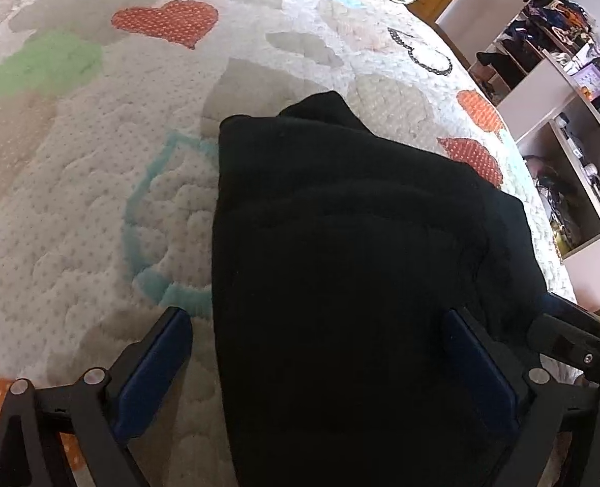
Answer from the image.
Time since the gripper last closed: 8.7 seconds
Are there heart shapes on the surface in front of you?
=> Yes, there are.
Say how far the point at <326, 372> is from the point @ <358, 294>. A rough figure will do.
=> 28 mm.
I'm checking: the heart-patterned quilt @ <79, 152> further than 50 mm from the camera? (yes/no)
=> Yes.
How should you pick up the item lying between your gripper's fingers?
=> Pinch a fold of the fabric gently and lift it slowly so it doesn't snag or drag the bedding along.
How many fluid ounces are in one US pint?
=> 16 fluid ounces
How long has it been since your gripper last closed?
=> It has been 8.7 seconds since my gripper last closed.
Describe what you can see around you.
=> A piece of dark folded cloth lies on a pale quilted cover decorated with colorful hearts, with my gripper's fingers on either side of it. In the background at the upper right, there are shelves filled with assorted items.
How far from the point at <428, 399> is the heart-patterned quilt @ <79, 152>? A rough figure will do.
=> 183 mm.
